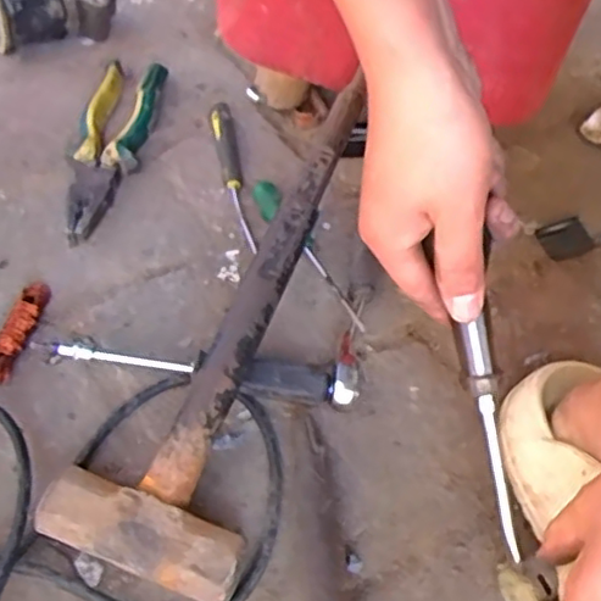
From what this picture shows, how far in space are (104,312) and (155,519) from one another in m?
0.16

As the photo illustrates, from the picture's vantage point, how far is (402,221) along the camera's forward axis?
0.32 metres

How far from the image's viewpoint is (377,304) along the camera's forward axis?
0.49m

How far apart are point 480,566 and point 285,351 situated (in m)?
0.17

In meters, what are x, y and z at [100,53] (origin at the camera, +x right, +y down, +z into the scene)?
(-0.177, -0.219, 0.637)

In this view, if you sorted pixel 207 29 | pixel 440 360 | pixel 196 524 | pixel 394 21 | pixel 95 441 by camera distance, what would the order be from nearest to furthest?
pixel 394 21 < pixel 196 524 < pixel 95 441 < pixel 440 360 < pixel 207 29

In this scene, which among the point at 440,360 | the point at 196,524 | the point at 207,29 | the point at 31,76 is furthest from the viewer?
the point at 207,29

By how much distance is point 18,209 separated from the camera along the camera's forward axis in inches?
20.28

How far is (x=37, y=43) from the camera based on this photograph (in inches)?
24.01

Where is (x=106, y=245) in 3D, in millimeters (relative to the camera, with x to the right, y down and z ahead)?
(-134, -38, 498)

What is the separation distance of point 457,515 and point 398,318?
13.3 cm

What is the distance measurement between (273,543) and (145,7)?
1.701 ft

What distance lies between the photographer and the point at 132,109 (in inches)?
23.72

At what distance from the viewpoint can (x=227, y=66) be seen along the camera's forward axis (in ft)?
2.09

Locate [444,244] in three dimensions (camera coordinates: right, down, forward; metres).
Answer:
(0.064, -0.025, 0.323)

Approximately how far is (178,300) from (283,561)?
0.18m

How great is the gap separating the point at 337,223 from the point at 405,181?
0.726 feet

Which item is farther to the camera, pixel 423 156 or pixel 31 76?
pixel 31 76

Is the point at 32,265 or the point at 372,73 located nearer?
the point at 372,73

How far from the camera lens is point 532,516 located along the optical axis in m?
0.40

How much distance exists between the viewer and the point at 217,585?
13.52 inches

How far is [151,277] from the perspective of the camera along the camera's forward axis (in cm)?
48.8

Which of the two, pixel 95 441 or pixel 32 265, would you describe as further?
pixel 32 265
